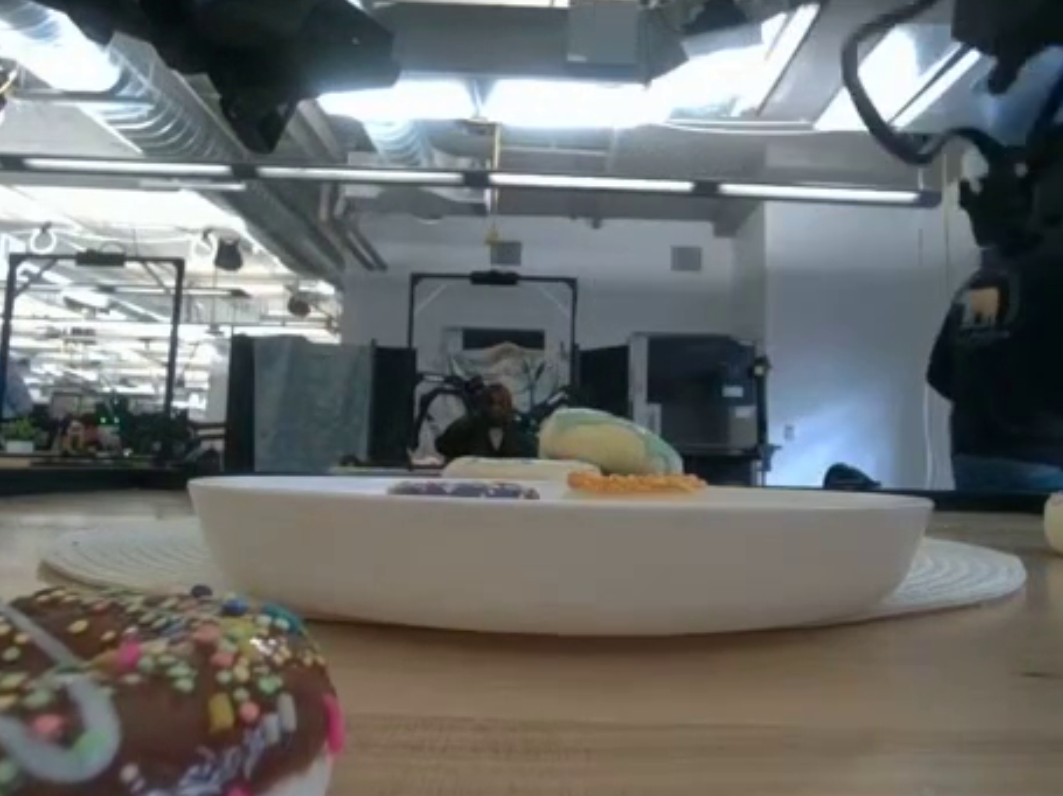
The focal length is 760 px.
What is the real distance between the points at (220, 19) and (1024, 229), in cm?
32.5
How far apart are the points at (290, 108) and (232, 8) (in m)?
0.118
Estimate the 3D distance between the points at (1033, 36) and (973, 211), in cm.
8.3
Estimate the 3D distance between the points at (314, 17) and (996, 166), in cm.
30.8
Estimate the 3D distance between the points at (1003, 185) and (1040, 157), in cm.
1.9
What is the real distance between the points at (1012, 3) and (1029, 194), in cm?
7.8
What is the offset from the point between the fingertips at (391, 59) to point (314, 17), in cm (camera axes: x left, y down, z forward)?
2.7, -0.8, -2.1
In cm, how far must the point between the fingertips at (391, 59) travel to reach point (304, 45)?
3.7
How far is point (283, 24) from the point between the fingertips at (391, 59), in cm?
4.6
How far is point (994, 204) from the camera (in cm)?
35.1
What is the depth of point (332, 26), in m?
0.317
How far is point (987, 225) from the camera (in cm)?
36.8
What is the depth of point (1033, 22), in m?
0.301
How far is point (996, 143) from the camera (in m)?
0.350
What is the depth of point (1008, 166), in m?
0.345
